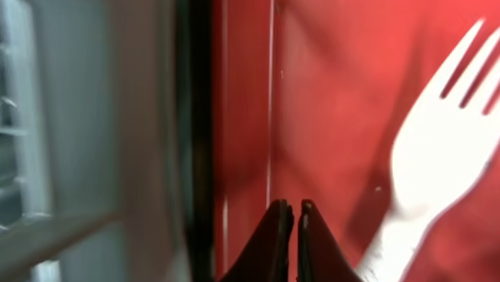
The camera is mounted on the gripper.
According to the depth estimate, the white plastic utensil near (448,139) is 3.9 inches from the camera.
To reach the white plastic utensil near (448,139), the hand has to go right.
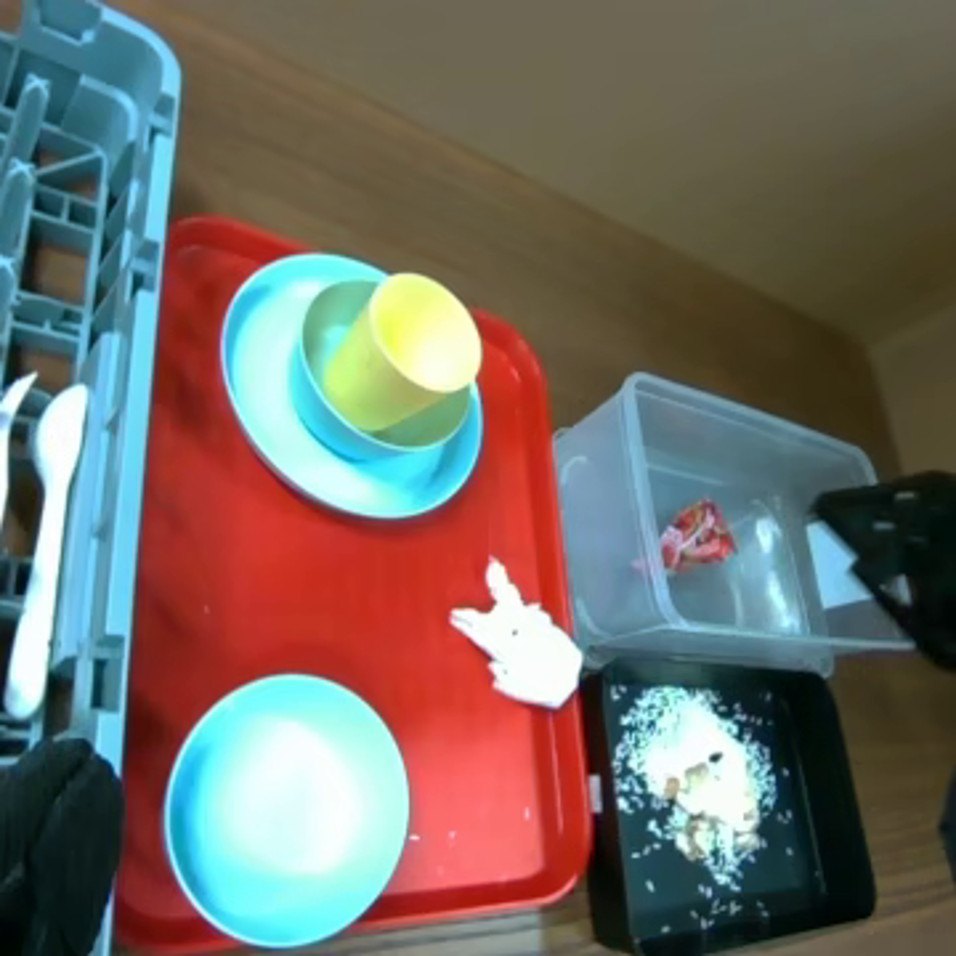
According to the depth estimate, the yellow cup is 19.1 inches from the camera.
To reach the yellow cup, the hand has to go left.
